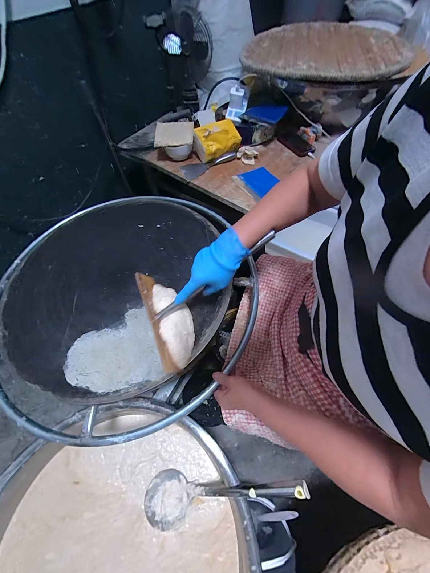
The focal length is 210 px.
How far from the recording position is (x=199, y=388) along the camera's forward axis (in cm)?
51.1

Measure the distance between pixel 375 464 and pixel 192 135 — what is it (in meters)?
0.966

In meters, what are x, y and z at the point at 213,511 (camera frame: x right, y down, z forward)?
(-0.004, 0.530, 0.495)

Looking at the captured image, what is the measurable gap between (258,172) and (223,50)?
61.5 cm

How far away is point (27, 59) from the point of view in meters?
0.671

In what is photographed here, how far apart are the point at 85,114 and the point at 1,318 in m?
0.867

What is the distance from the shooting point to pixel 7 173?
767 mm

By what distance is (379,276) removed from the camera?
0.218 m

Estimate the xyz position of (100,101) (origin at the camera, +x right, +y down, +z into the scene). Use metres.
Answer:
(-0.494, -0.797, 0.907)

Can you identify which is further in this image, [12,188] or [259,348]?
[12,188]

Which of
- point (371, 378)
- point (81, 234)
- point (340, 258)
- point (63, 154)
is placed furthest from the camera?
point (63, 154)

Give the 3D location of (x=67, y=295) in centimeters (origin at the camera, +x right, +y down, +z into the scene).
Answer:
(-36.5, 2.2, 52.0)

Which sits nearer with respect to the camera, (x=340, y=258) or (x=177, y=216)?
(x=340, y=258)

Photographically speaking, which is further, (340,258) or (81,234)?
(81,234)

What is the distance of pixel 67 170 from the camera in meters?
0.943

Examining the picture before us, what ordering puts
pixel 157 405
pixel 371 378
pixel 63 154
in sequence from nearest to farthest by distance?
pixel 371 378 → pixel 157 405 → pixel 63 154

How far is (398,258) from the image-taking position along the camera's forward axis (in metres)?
0.201

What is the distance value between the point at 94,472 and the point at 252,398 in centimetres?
50.2

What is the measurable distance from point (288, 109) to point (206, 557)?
1.349m

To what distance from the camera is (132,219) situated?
0.646 metres

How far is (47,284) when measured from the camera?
0.538 meters

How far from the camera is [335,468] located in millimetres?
281

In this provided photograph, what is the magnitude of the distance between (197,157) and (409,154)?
2.510 ft
